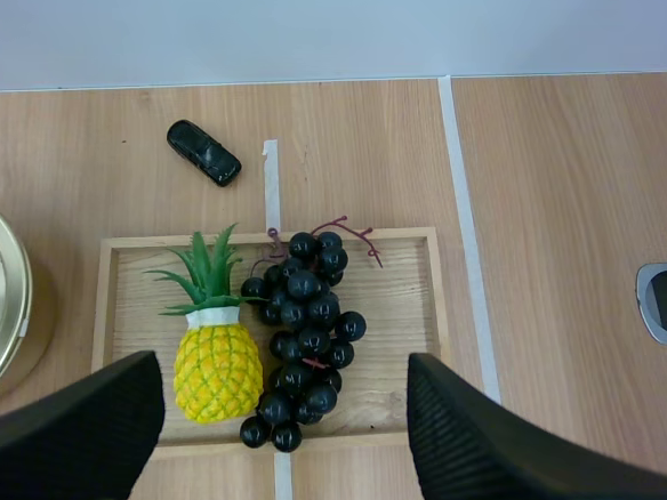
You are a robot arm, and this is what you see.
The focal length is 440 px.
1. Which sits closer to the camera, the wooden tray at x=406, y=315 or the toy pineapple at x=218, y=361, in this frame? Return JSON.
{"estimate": "toy pineapple"}
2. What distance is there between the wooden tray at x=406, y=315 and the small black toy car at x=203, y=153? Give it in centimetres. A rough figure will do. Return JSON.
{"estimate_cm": 21}
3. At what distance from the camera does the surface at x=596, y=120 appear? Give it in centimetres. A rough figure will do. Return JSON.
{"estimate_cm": 41}
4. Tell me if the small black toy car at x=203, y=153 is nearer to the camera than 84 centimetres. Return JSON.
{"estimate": true}
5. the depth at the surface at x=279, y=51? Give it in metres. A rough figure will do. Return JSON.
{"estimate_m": 0.37}
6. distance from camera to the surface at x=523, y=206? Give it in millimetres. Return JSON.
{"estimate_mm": 385}
